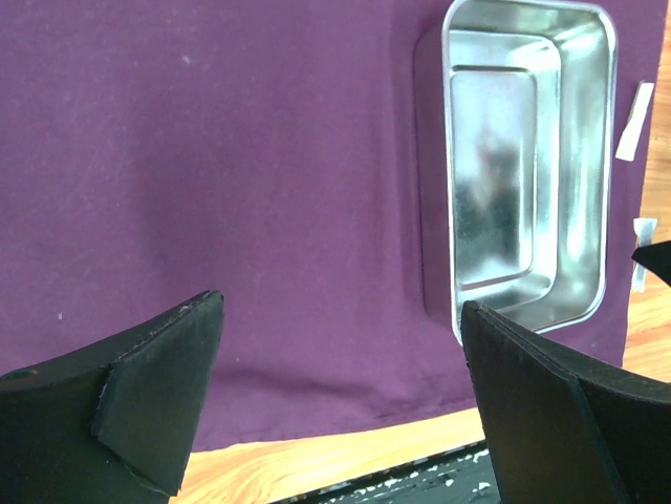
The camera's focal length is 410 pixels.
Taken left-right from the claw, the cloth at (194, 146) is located 8.9 cm left.
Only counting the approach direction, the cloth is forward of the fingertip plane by 12.0 cm.
